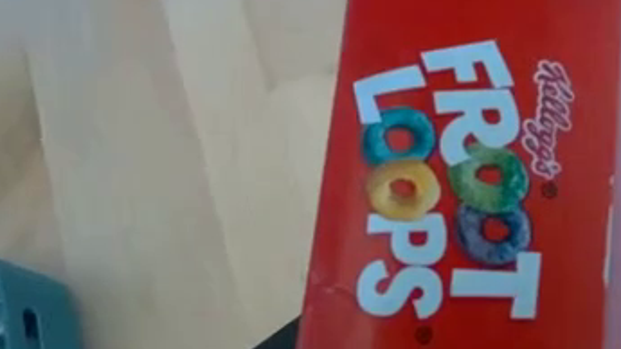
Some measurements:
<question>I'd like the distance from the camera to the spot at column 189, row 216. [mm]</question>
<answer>327mm</answer>
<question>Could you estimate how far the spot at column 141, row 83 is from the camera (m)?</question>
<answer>0.36m</answer>
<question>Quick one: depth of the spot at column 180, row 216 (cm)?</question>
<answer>33cm</answer>
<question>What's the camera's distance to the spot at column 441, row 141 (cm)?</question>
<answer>6cm</answer>
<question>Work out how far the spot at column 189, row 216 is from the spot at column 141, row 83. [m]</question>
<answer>0.09m</answer>
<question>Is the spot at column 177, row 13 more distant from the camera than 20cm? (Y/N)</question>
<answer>Y</answer>
